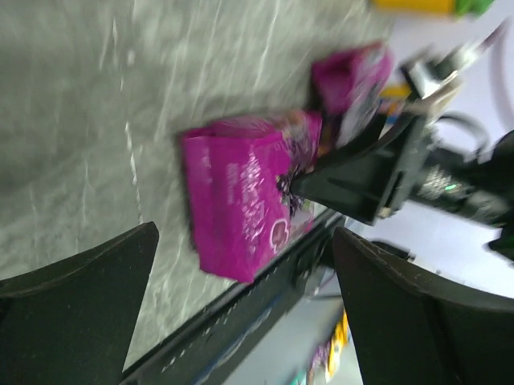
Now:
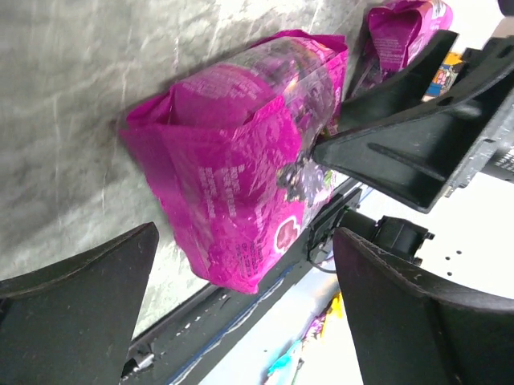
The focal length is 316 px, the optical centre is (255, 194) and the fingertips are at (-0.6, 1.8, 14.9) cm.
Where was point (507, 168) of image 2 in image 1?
[428, 198]
